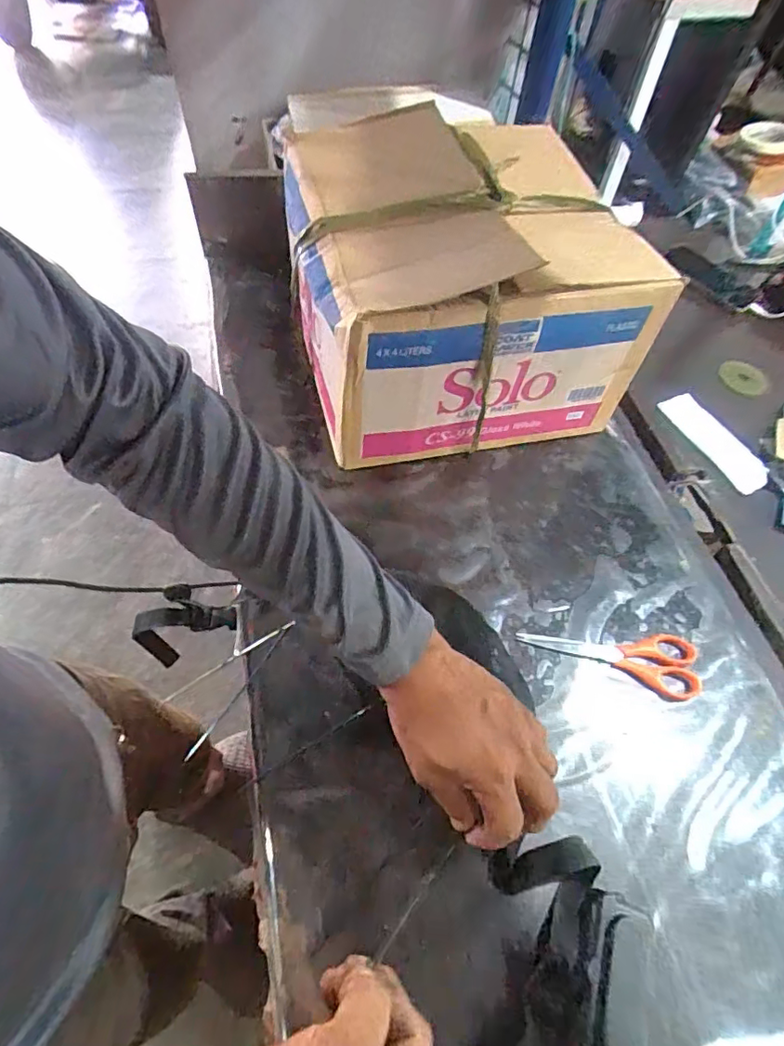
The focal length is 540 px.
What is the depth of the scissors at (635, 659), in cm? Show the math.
Opposite edges: (518, 633), (687, 701)
True span parallel to the image plane ~ 18.5 cm
Apparent span = sqrt((687 - 518)**2 + (701 - 633)**2) = 182 px
Distance = focal length * true span / apparent span = 540 * 18.5 / 182 = 54.9 cm
